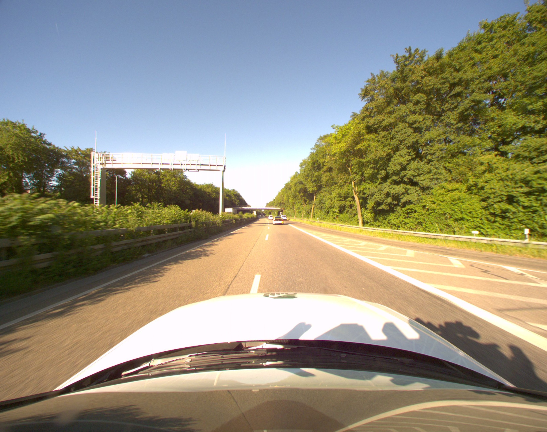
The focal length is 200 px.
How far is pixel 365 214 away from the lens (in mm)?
22398

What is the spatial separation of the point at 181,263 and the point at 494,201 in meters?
16.5

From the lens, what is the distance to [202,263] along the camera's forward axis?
6.66m

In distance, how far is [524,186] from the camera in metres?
10.3

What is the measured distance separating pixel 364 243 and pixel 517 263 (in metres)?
5.49

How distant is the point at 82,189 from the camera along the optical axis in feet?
140

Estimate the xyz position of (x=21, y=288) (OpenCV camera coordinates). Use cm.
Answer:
(-514, 147, 412)

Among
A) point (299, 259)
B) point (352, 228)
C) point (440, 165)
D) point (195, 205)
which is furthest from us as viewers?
point (195, 205)

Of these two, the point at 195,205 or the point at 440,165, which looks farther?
the point at 195,205

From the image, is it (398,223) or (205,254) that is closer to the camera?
(205,254)

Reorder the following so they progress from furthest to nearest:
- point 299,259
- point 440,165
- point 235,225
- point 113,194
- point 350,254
point 113,194 > point 235,225 > point 440,165 > point 350,254 > point 299,259

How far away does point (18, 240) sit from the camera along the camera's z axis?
438 cm

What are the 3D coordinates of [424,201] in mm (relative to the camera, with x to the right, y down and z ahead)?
(11392, -980, 15817)

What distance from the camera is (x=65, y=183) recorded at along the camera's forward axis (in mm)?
42436

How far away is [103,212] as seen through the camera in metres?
7.60

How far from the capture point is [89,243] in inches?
222

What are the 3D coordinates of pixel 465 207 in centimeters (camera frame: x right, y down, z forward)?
(1195, -48, 1302)

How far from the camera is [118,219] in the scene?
7809mm

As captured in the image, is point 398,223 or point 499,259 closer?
point 499,259

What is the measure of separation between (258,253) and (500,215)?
46.0ft

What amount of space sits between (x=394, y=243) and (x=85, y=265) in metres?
13.9

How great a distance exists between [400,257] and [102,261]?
9.52 meters

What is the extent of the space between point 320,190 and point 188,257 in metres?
37.9
